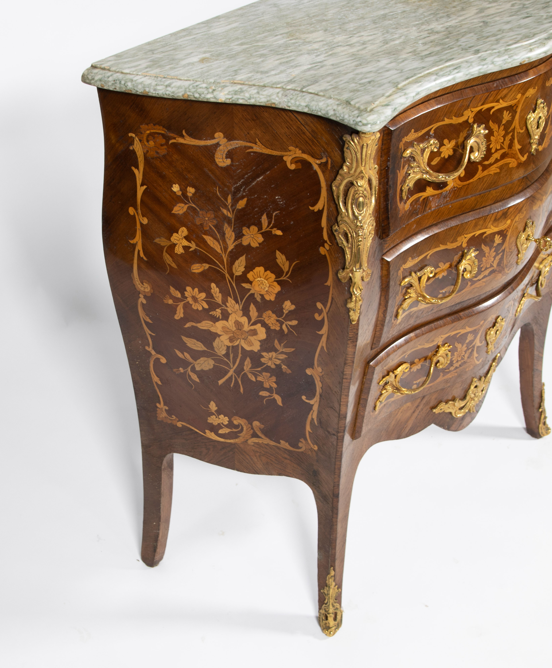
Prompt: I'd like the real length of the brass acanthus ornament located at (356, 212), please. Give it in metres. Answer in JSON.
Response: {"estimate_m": 0.21}

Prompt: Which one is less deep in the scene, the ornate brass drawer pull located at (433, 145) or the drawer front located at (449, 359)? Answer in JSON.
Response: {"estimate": "ornate brass drawer pull"}

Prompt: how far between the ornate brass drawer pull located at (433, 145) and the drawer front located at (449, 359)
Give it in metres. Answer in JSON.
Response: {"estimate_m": 0.35}

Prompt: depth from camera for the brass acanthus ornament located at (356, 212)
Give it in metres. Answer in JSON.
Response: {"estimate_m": 1.21}

